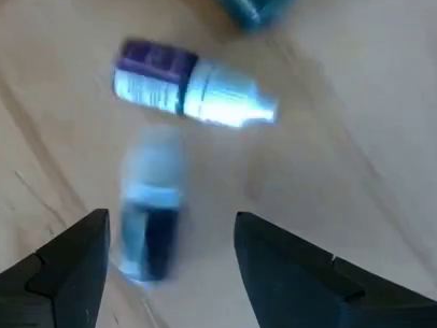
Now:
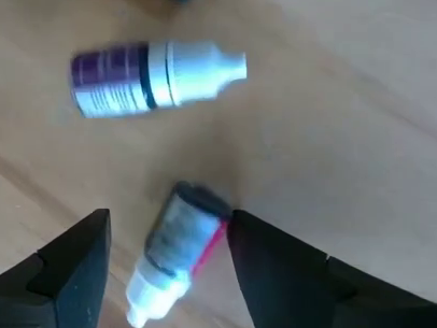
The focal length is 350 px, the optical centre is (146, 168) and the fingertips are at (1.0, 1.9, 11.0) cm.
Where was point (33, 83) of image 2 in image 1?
[79, 49]
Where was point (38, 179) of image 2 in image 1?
[45, 134]
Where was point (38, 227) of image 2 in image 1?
[32, 183]
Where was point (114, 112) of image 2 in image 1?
[143, 101]
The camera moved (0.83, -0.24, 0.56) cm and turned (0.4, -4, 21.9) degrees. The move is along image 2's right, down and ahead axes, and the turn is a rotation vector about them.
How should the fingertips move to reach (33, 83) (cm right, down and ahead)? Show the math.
In image 1: (79, 49)
Lens distortion: small
Without the rotation = (79, 49) rotated by (-0.4, 4, -21.9) degrees = (65, 82)
Disparity in x = 65 - 33 = 32 px
Pixels from centre = 65 - 146 = -81 px
Depth = (focal length × move right - pixels from centre × move ahead) / disparity = (350 × 0.83 - (-81) × 0.56) / 32 = (290.5 - (-45.36)) / 32 = 335.86 / 32 = 10.5 cm
Right of the camera = (x - centre x) × depth / focal length = (33 - 146) × 10.5 / 350 = -3.4 cm
Down from the camera = (y - centre y) × depth / focal length = (83 - 168) × 10.5 / 350 = -2.5 cm
From the fingertips = (right, down, depth) - fingertips = (-3.4, -2.5, 10.5) - (1.0, 1.9, 11.0) = (-4.4, -4.4, -0.5) cm
Would the fingertips close on that exact spot? no
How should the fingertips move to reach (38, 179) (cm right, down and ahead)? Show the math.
In image 1: (45, 134)
Lens distortion: small
Without the rotation = (45, 134) rotated by (-0.4, 4, -21.9) degrees = (66, 172)
Disparity in x = 66 - 38 = 28 px
Pixels from centre = 66 - 146 = -80 px
Depth = (focal length × move right - pixels from centre × move ahead) / disparity = (350 × 0.83 - (-80) × 0.56) / 28 = (290.5 - (-44.8)) / 28 = 335.3 / 28 = 12.0 cm
Right of the camera = (x - centre x) × depth / focal length = (38 - 146) × 12.0 / 350 = -3.7 cm
Down from the camera = (y - centre y) × depth / focal length = (179 - 168) × 12.0 / 350 = 0.4 cm
From the fingertips = (right, down, depth) - fingertips = (-3.7, 0.4, 12.0) - (1.0, 1.9, 11.0) = (-4.7, -1.5, 1.0) cm
Would the fingertips close on that exact spot? maybe
